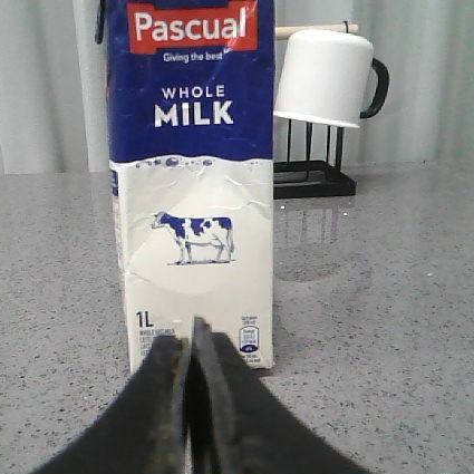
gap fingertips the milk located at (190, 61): 17 centimeters
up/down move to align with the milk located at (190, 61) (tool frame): up 6 centimeters
